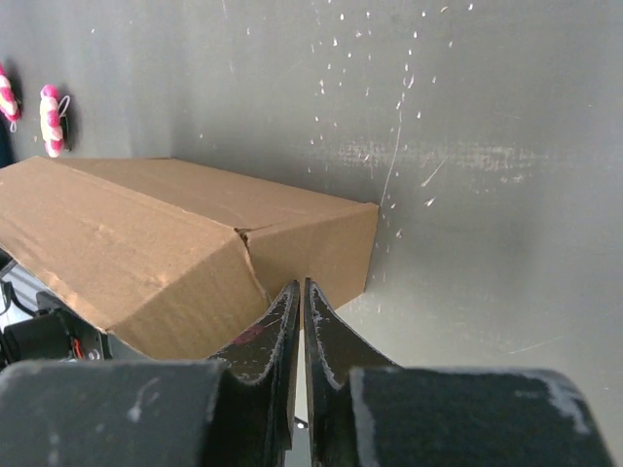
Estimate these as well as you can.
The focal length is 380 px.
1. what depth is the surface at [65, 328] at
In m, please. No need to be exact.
Somewhere near 0.47 m.
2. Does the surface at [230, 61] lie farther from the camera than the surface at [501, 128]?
Yes.
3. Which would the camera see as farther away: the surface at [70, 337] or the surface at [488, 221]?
The farther one is the surface at [70, 337].
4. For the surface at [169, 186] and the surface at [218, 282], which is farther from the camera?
The surface at [169, 186] is the more distant one.
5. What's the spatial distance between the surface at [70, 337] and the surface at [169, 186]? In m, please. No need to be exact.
0.40 m
